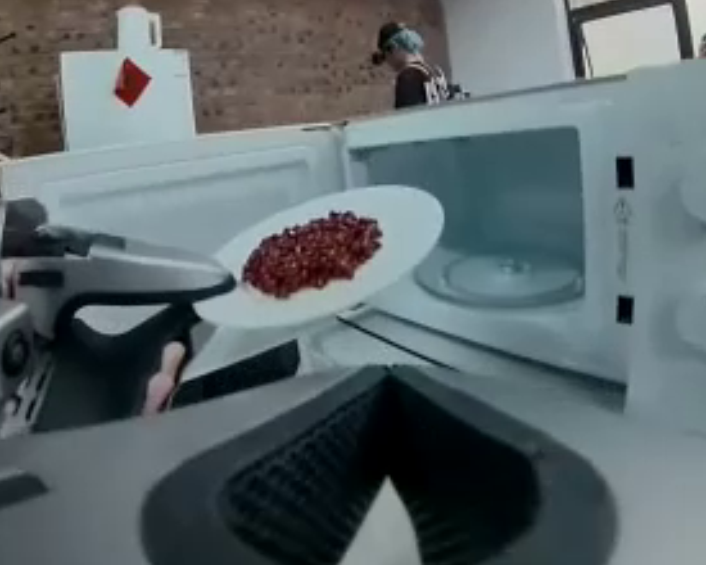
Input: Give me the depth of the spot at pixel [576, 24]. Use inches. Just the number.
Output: 84.5
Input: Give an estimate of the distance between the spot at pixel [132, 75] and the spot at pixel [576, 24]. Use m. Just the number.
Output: 2.913
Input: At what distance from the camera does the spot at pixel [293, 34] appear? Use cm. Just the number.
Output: 212.5
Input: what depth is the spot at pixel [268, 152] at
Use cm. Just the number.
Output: 36.3
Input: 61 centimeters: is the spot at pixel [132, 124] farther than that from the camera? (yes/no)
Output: yes
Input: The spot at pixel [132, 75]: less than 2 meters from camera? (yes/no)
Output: yes
